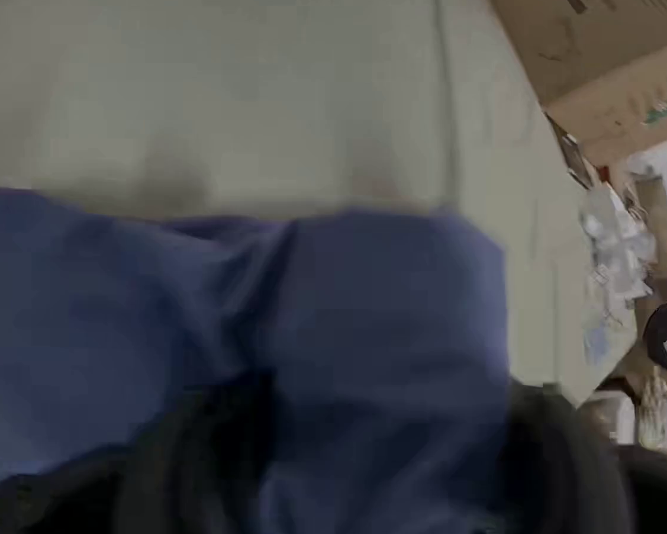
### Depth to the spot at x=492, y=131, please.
388 mm or so.

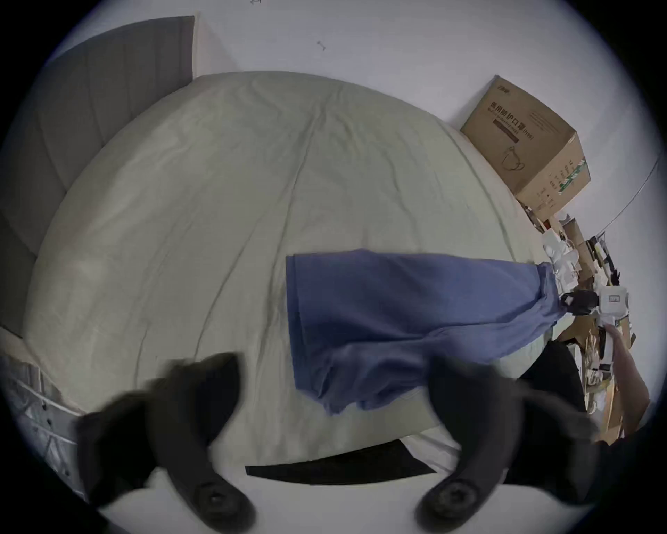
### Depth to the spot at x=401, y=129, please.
447 mm or so.

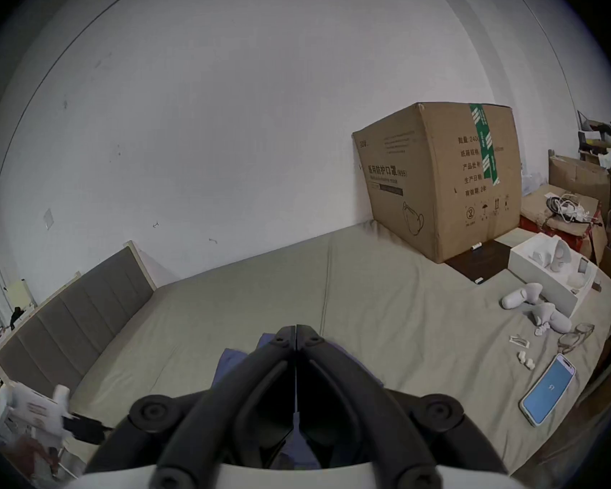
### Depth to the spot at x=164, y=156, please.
915 mm or so.

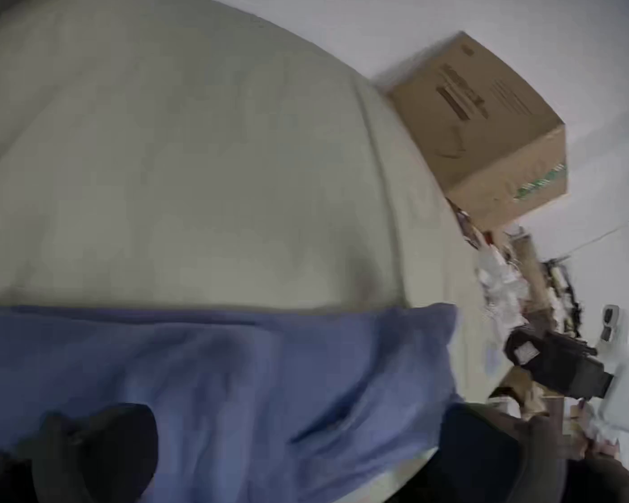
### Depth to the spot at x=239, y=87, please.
309 mm or so.

